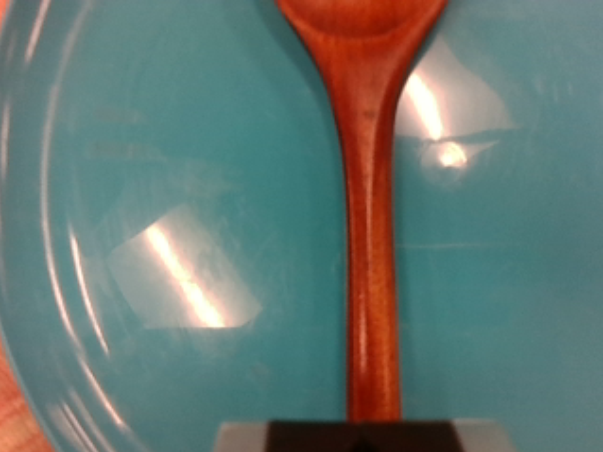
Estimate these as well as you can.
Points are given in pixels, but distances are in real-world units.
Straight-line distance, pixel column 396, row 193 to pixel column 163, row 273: five centimetres.
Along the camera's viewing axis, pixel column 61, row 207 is eleven centimetres out.
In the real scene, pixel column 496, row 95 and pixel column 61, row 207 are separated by nine centimetres, point to point.
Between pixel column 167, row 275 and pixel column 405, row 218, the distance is five centimetres.
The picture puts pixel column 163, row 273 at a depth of eleven centimetres.
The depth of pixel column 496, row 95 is eleven centimetres.
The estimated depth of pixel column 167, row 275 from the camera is eleven centimetres.
